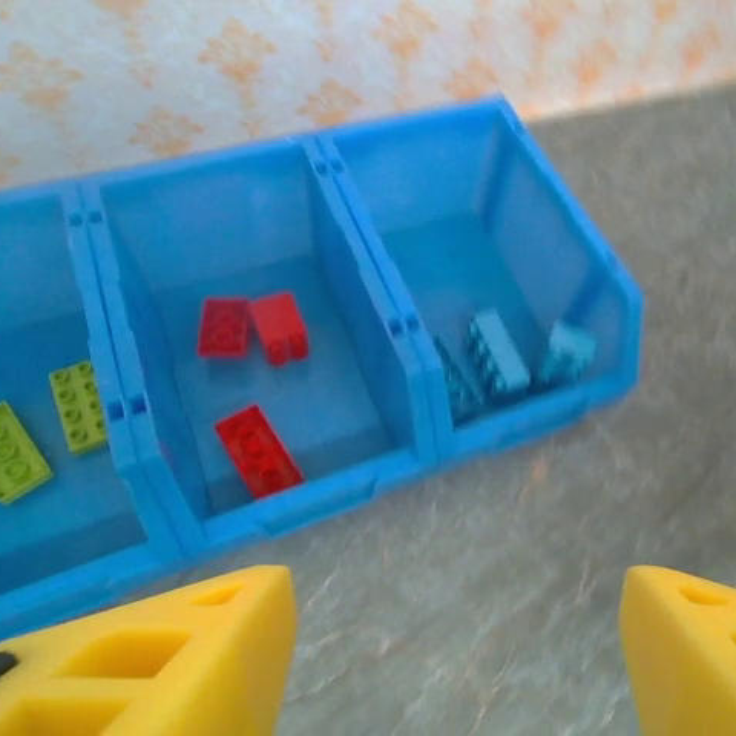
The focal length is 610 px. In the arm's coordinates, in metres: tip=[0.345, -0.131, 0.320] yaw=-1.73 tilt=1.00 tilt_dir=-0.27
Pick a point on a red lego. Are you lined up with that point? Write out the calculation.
Red lego: pixel (269, 471)
Going straight down, the gripper lands at: (374, 690)
Gap right in the picture ≈ -0.077 m
Gap up in the picture ≈ 0.123 m
Picture right, in the arm's axes = (cos(yaw), sin(yaw)) = (cos(-1.73), sin(-1.73)) = (-0.159, -0.987)
Picture up, in the arm's axes = (-sin(yaw), cos(yaw)) = (0.987, -0.159)
Move = gap right × picture right + gap up × picture up = -0.077 × (-0.159, -0.987) + 0.123 × (0.987, -0.159) = (0.134, 0.056) m
Goal = tip + move = (0.345, -0.131) + (0.134, 0.056) = (0.479, -0.075) m
Length of the move = √(0.134² + 0.056²) = 0.145 m
Lined up (within 0.02 m)? 0.145 ≥ 0.02, so no
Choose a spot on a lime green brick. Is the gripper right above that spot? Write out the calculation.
Lime green brick: pixel (75, 390)
Going straight down, the gripper lands at: (374, 690)
Gap right in the picture ≈ -0.215 m
Gap up in the picture ≈ 0.178 m
Picture right, in the arm's axes = (cos(yaw), sin(yaw)) = (cos(-1.73), sin(-1.73)) = (-0.159, -0.987)
Picture up, in the arm's axes = (-sin(yaw), cos(yaw)) = (0.987, -0.159)
Move = gap right × picture right + gap up × picture up = -0.215 × (-0.159, -0.987) + 0.178 × (0.987, -0.159) = (0.210, 0.184) m
Goal = tip + move = (0.345, -0.131) + (0.210, 0.184) = (0.555, 0.053) m
Length of the move = √(0.210² + 0.184²) = 0.279 m
Lined up (within 0.02 m)? 0.279 ≥ 0.02, so no
